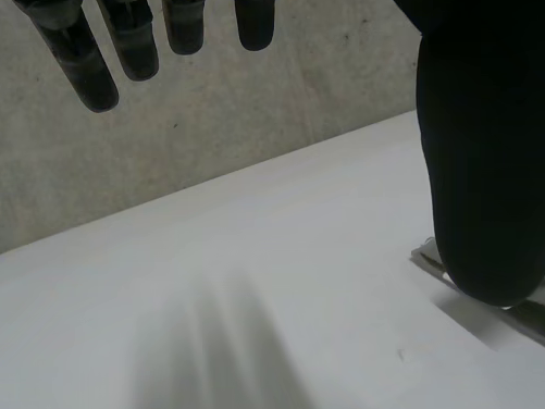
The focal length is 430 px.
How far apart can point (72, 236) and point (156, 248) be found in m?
0.216

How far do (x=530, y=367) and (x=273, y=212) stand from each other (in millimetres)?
311

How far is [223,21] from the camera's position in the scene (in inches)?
25.42

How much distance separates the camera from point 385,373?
8.35 inches

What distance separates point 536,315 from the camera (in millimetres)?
220

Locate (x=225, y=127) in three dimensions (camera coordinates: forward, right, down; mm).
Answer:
(688, -75, -123)

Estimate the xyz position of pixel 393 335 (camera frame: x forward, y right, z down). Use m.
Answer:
(0.237, 0.067, 0.073)

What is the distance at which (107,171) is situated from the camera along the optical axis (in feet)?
2.158

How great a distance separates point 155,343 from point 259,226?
179 millimetres

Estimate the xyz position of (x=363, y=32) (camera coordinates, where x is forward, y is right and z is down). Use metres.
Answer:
(0.706, 0.150, -0.284)

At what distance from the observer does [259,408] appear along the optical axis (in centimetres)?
21.5

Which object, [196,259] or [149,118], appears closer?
[196,259]

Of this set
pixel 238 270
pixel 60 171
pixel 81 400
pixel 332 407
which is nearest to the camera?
pixel 332 407

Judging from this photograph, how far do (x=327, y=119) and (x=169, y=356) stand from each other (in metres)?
0.537

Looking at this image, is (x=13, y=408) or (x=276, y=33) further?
(x=276, y=33)

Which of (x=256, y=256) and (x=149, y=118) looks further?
(x=149, y=118)

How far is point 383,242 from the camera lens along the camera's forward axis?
0.340 metres

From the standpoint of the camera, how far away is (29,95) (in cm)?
60.4

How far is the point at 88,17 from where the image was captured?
596mm

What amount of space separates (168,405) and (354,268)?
0.157m

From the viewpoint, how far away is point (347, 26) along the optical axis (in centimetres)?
69.7

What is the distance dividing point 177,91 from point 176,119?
4.1 centimetres

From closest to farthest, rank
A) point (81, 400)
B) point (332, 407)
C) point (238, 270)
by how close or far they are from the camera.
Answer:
point (332, 407)
point (81, 400)
point (238, 270)
